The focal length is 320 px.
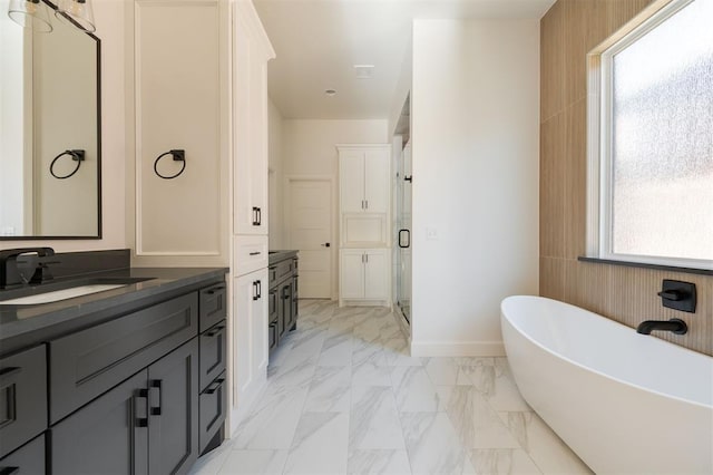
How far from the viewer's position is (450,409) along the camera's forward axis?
1.93m

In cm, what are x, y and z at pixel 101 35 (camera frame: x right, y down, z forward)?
(-123, -97, 156)

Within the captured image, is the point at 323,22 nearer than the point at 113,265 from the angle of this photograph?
No

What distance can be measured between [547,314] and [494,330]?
562mm

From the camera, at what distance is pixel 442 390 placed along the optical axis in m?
2.17

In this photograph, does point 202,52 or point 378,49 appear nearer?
point 202,52

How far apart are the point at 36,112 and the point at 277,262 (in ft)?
6.11

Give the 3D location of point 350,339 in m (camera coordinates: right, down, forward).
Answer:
(-0.06, 1.03, 3.26)

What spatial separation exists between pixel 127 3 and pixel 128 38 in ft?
0.59

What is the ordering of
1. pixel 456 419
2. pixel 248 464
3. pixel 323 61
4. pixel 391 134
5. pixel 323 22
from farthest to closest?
1. pixel 391 134
2. pixel 323 61
3. pixel 323 22
4. pixel 456 419
5. pixel 248 464

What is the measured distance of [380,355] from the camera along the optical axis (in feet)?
9.29

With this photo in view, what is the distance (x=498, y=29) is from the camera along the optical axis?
275 centimetres

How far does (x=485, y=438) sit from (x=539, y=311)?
3.55ft

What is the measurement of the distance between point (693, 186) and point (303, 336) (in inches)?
122

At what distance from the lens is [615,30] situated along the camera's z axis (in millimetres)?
1954

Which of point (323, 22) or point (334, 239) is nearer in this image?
point (323, 22)

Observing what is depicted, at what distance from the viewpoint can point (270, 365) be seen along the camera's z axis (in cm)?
262

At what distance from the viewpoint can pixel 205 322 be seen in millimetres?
1432

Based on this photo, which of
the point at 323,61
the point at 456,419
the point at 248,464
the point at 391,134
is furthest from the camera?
the point at 391,134

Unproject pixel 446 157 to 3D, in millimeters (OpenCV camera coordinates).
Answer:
(764, -679, 2758)

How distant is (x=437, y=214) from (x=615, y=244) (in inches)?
48.0

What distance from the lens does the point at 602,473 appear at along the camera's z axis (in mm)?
1292

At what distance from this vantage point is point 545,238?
269 centimetres
